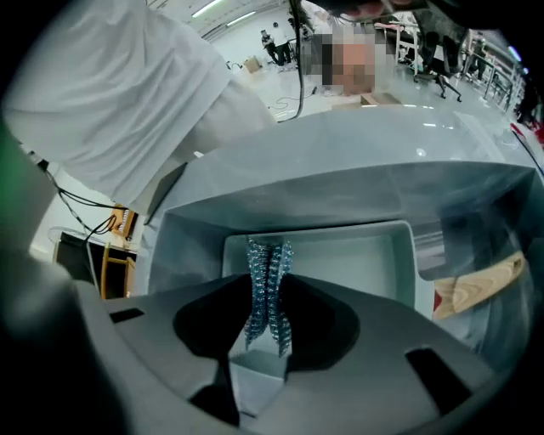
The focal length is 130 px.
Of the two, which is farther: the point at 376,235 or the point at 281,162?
the point at 376,235

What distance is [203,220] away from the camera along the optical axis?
118 millimetres

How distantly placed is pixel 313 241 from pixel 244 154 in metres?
0.120

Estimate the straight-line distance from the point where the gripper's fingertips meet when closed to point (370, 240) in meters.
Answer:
0.121

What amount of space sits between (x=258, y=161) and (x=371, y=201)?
0.071 metres

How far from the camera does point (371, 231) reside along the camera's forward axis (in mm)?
109

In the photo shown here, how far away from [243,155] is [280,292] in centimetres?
10.4

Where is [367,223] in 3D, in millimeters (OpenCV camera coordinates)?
(88, 9, 101)

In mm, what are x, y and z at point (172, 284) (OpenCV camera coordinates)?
(-94, 67, 94)

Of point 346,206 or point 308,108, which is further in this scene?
point 308,108

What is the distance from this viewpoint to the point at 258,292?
9.0 cm

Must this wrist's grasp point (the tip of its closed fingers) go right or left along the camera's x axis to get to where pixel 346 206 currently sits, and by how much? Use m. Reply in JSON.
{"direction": "right", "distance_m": 0.055}

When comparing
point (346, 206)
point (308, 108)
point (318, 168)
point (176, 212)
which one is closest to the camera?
point (318, 168)

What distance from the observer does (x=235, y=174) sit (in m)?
0.070

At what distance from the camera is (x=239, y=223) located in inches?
4.66

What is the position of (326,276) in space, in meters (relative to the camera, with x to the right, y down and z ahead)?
(0.063, 0.071, 0.129)

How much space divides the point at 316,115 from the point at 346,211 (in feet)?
0.216

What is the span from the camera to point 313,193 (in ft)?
0.206

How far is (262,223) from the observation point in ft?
0.371

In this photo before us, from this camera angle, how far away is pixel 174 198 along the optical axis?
0.095 m

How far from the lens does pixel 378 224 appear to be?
0.097 meters

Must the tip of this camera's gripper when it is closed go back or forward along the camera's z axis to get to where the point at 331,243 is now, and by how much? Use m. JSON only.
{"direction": "forward", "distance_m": 0.032}

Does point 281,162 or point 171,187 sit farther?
point 171,187

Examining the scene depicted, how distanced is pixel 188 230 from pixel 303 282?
4.61 inches

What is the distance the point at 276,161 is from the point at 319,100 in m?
1.840

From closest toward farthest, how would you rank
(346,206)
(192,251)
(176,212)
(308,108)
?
(346,206), (176,212), (192,251), (308,108)

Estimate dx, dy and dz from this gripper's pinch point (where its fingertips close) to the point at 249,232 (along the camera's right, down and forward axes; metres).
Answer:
(-0.019, -0.031, 0.043)
